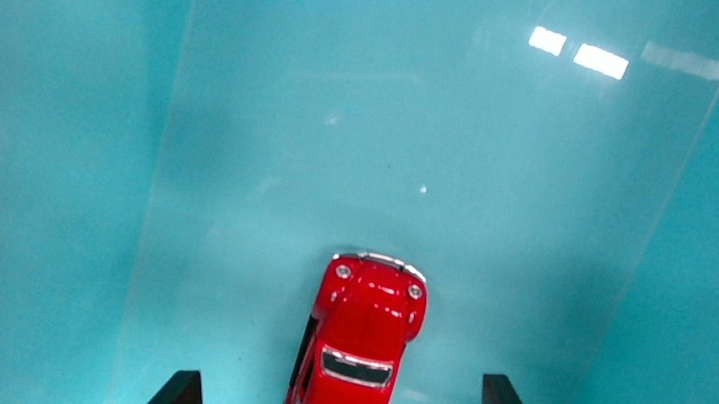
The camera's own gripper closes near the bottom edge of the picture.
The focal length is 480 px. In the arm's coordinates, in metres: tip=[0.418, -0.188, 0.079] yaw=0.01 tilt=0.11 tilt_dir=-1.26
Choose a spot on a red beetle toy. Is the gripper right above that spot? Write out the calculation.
Red beetle toy: pixel (353, 358)
Where the gripper would land: (347, 343)
Error right in the image ≈ 0.002 m
Error up in the image ≈ -0.006 m
Image right, in the arm's axes = (cos(yaw), sin(yaw)) = (cos(0.01), sin(0.01)) = (1.000, 0.010)
Image up, in the arm's axes = (-sin(yaw), cos(yaw)) = (-0.010, 1.000)
Move = error right · image right + error up · image up = 0.002 · (1.000, 0.010) + (-0.006) · (-0.010, 1.000) = (0.002, -0.006) m
Goal = tip + move = (0.418, -0.188) + (0.002, -0.006) = (0.420, -0.194) m
Length of the move = √(0.002² + (-0.006)²) = 0.006 m
Lined up (within 0.02 m)? 0.006 < 0.02, so yes
